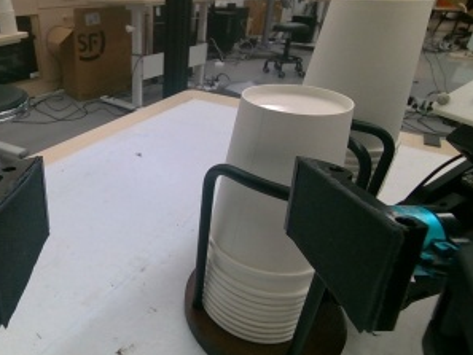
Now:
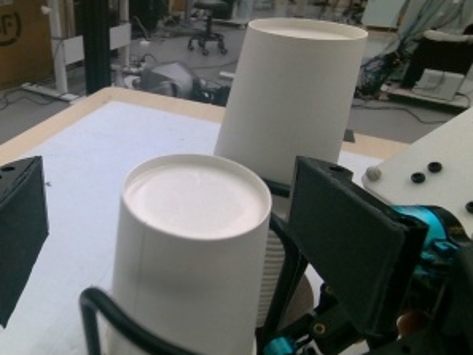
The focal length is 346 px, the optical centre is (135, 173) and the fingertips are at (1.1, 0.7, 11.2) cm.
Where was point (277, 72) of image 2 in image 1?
[352, 31]
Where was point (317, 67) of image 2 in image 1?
[387, 26]
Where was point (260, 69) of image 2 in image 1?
[338, 31]
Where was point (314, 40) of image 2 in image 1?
[389, 1]
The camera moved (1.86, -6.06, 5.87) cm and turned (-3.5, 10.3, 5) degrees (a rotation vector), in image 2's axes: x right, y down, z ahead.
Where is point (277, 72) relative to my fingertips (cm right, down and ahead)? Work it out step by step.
Same point in image 1: (352, 31)
Lens distortion: small
Corrected for the turn = (352, 31) rotated by (3.5, -10.3, -5) degrees = (265, 4)
Shift in y = 4 - 72 = -68 px
Pixels from centre = 4 - 173 = -169 px
Depth = (focal length · move down - pixels from centre · move ahead) / shift = (346 · (-6.06) - (-169) · 5.87) / (-68) = (-2096.76 - (-992.03)) / (-68) = -1104.73 / (-68) = 16.2 cm
Right of the camera = (x - centre x) · depth / focal length = (277 - 135) · 16.2 / 346 = 6.6 cm
Down from the camera = (y - centre y) · depth / focal length = (72 - 173) · 16.2 / 346 = -4.7 cm
From the fingertips = (right, down, depth) - fingertips = (6.6, -4.7, 16.2) - (1.1, 0.7, 11.2) = (5.5, -5.4, 5.0) cm
Between the fingers? no
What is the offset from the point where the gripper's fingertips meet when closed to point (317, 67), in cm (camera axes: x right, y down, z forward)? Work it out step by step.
Same point in image 1: (387, 26)
Lens distortion: small
Corrected for the turn = (387, 26) rotated by (3.5, -10.3, -5) degrees = (294, -1)
Shift in y = -1 - 67 = -68 px
Pixels from centre = -1 - 173 = -174 px
Depth = (focal length · move down - pixels from centre · move ahead) / shift = (346 · (-6.06) - (-174) · 5.87) / (-68) = (-2096.76 - (-1021.38)) / (-68) = -1075.38 / (-68) = 15.8 cm
Right of the camera = (x - centre x) · depth / focal length = (317 - 135) · 15.8 / 346 = 8.3 cm
Down from the camera = (y - centre y) · depth / focal length = (67 - 173) · 15.8 / 346 = -4.8 cm
From the fingertips = (right, down, depth) - fingertips = (8.3, -4.8, 15.8) - (1.1, 0.7, 11.2) = (7.2, -5.5, 4.6) cm
Between the fingers? no
